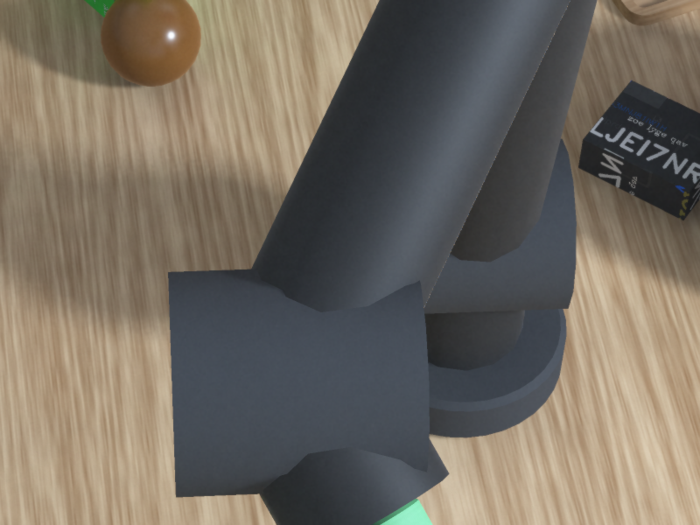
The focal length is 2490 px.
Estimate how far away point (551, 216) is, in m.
1.398
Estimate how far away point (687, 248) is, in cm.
160.0
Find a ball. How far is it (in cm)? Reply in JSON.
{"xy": [150, 39], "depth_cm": 162.3}
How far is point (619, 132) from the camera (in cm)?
162.1
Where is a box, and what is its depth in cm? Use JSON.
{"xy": [647, 150], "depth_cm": 161.3}
